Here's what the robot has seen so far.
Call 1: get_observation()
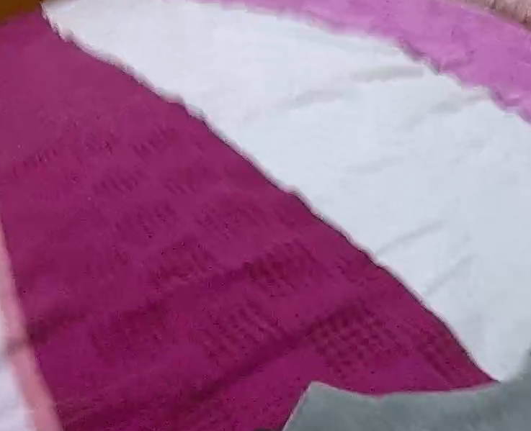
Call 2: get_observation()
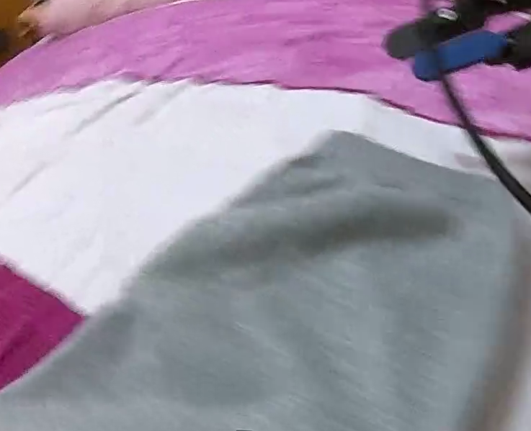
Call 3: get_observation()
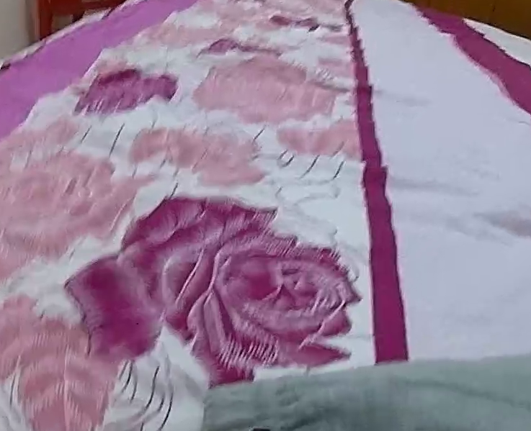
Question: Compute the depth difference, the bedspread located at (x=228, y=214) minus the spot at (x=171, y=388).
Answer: Around 8.5 cm deeper.

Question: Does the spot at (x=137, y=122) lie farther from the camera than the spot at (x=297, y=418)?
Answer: Yes.

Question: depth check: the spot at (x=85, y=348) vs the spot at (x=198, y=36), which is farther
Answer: The spot at (x=198, y=36), by depth.

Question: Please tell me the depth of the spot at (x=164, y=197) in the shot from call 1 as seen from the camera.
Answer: I'd say 29.9 cm.

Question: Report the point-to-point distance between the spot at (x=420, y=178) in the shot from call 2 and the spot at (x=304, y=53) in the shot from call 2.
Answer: 30.6 cm

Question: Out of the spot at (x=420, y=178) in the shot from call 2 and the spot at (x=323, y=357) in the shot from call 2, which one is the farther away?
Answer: I'd go with the spot at (x=420, y=178) in the shot from call 2.

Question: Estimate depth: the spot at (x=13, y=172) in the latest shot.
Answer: Somewhere near 26.1 cm.

